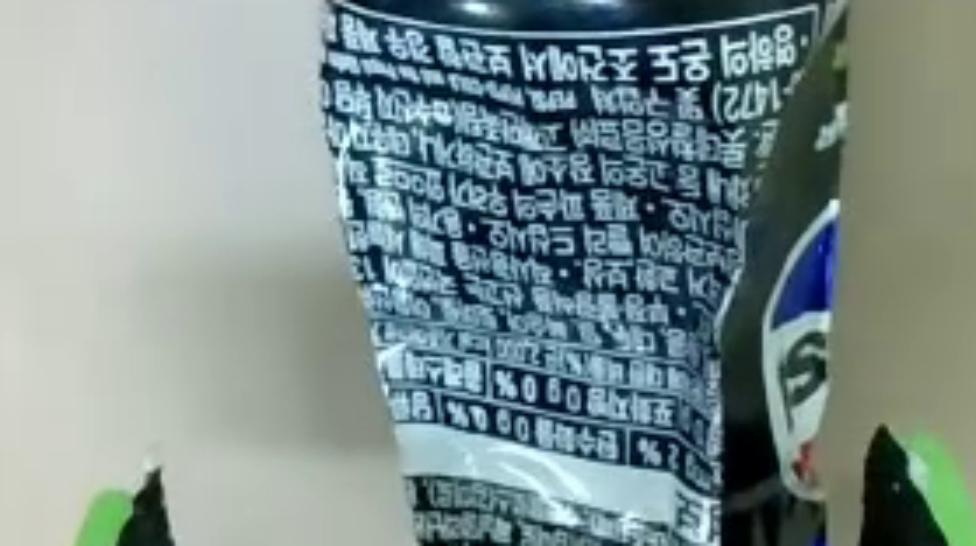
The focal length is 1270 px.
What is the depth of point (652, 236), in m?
0.108
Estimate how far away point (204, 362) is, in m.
0.180
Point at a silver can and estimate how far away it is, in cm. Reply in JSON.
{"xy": [589, 12], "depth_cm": 9.8}
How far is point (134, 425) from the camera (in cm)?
18.7
